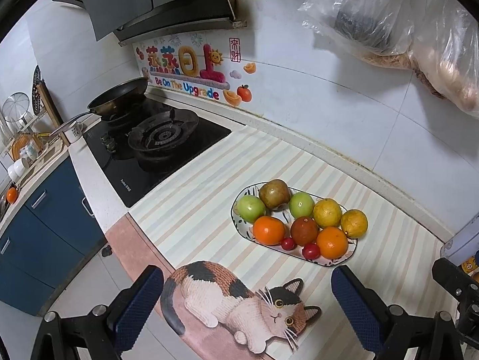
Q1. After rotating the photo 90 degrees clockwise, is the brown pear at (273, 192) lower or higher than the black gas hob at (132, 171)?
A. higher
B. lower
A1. B

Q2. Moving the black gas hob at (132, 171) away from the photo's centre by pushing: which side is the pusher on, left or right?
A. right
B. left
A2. A

